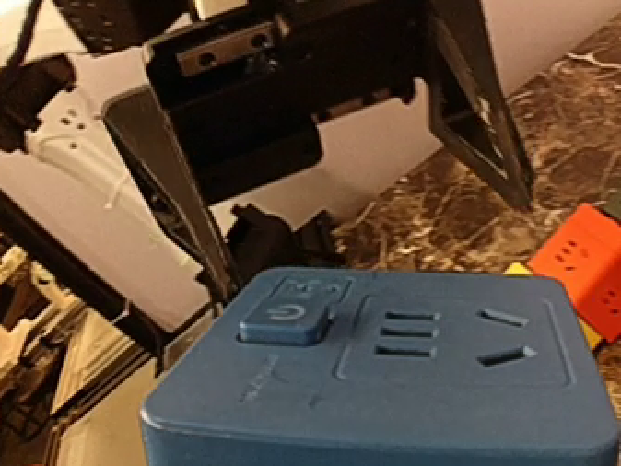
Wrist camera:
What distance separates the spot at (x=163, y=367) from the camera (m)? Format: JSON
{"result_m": 0.811}

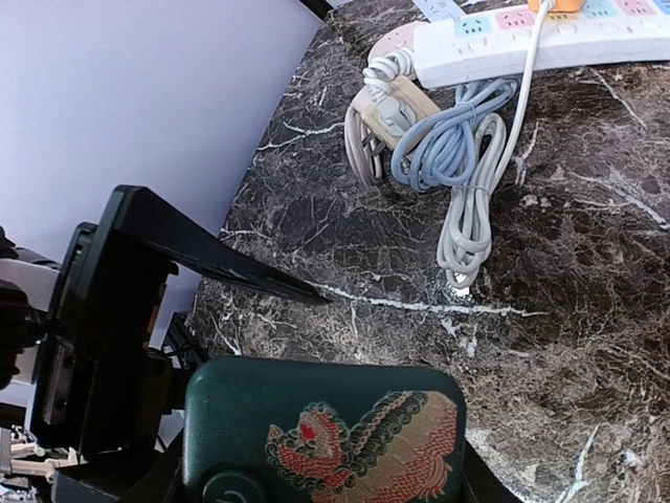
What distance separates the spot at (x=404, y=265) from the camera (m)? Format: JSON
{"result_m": 0.347}

